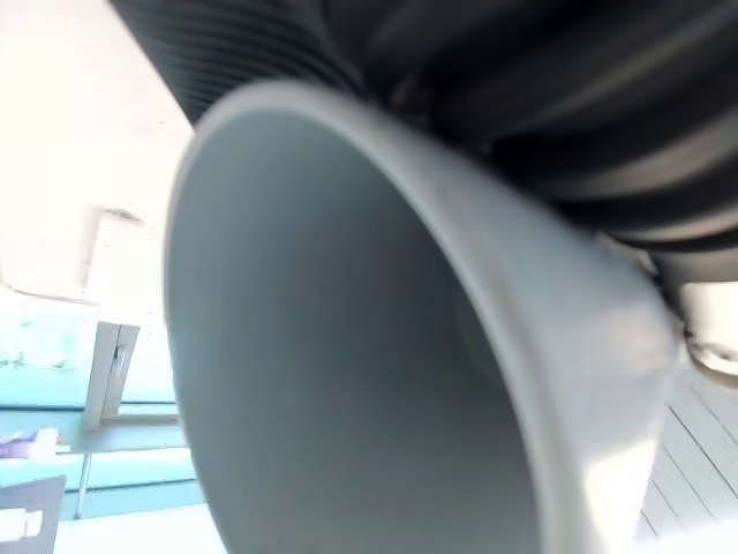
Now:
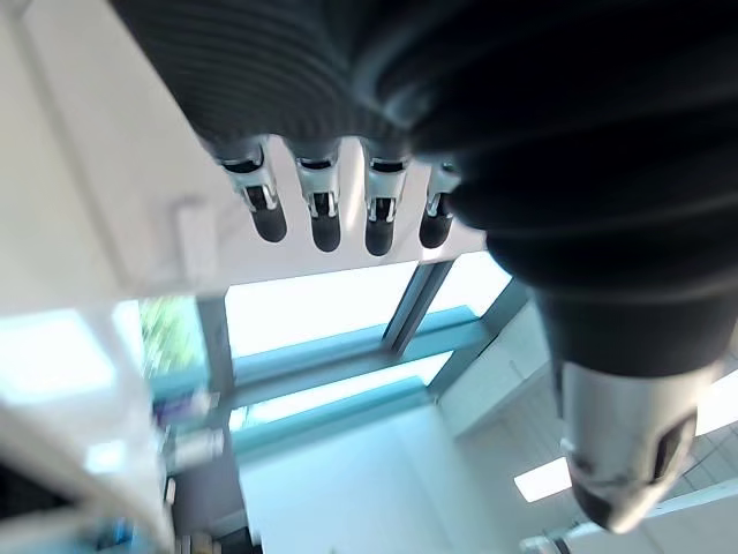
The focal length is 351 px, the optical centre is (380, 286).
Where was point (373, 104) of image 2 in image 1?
moved
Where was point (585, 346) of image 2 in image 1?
on the gripper
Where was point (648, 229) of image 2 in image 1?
on the gripper
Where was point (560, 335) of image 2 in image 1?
on the gripper
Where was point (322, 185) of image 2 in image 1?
moved
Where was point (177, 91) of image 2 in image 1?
on the gripper
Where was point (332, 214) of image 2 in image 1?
moved
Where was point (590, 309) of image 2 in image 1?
on the gripper
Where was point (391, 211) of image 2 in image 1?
moved
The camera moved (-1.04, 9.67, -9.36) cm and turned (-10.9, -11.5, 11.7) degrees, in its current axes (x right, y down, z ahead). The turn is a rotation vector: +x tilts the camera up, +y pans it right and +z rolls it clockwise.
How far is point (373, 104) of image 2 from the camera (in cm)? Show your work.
In image 1: it moved, so can't triangulate
Depth by eye: about 6.8 cm
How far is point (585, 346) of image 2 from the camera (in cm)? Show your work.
In image 1: it moves with the camera, so can't triangulate
Depth by eye: about 6.9 cm
